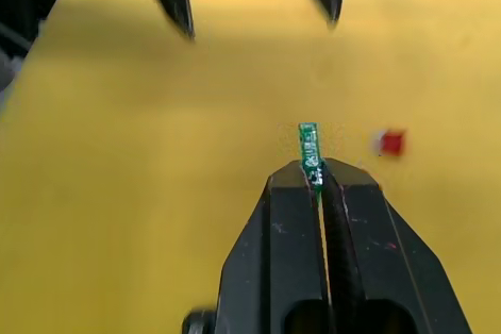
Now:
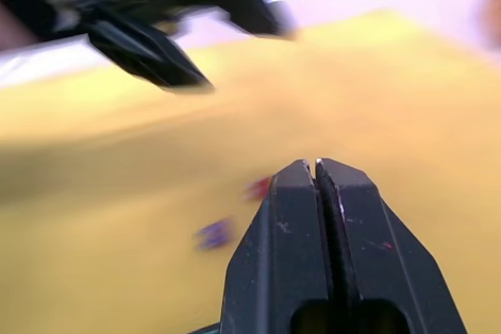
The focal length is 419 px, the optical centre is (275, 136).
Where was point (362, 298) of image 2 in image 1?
on the gripper
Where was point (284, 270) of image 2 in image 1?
on the gripper
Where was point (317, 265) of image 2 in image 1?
on the gripper
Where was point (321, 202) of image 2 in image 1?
on the gripper
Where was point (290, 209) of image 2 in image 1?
on the gripper
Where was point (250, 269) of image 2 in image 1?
on the gripper
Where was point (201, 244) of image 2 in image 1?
hidden
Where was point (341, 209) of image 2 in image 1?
on the gripper
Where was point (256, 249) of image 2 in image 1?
on the gripper
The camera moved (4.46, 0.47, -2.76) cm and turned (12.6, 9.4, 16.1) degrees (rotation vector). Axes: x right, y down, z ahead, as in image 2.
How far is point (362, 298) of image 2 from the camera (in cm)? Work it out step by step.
Match in image 1: it moves with the camera, so can't triangulate
Depth by eye ≈ 5.8 cm
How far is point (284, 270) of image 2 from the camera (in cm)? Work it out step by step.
Match in image 1: it moves with the camera, so can't triangulate
Depth by eye ≈ 6.0 cm
